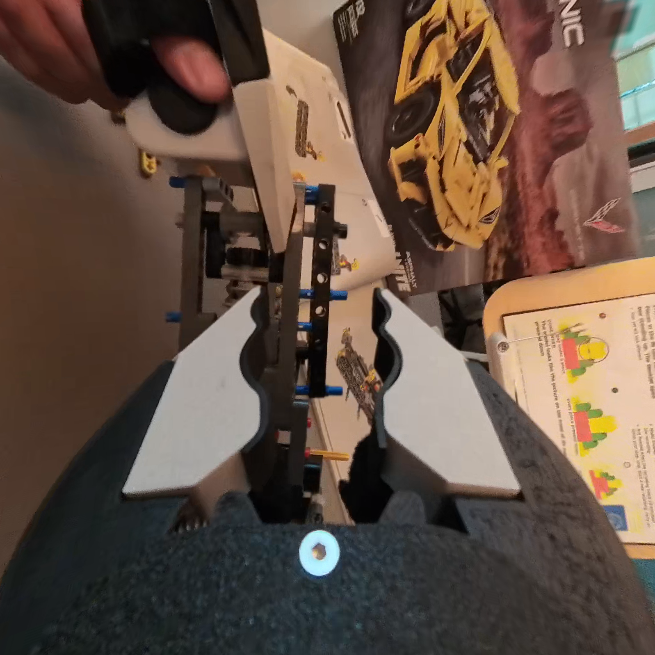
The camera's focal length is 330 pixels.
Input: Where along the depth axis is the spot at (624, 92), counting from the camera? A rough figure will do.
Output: 301 cm
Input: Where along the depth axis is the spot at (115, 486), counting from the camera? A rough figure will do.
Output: 6 cm
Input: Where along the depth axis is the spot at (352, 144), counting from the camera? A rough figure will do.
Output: 43 cm
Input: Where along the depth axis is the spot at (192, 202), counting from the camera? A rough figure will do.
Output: 15 cm
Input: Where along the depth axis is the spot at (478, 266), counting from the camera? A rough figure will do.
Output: 40 cm
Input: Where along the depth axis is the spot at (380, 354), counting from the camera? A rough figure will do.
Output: 11 cm
